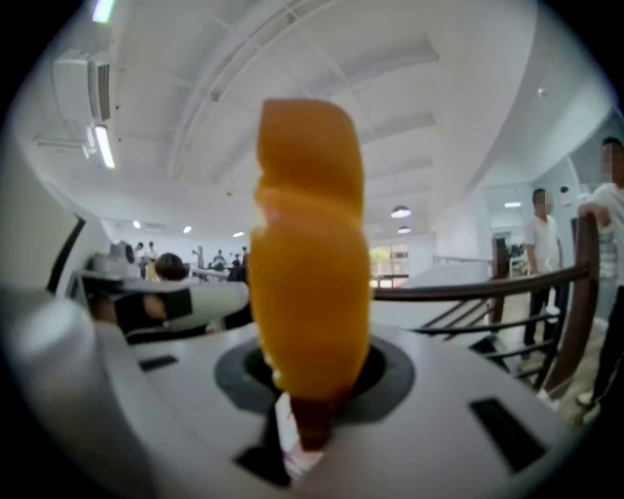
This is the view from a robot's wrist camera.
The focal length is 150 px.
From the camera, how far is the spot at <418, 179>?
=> Roughly 3590mm.
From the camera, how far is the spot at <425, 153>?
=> Roughly 2643mm.
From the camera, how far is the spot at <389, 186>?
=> Roughly 4152mm.
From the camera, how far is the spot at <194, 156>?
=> Roughly 2432mm.
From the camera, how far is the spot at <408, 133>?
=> Roughly 2244mm.
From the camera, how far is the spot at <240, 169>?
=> Roughly 3232mm.
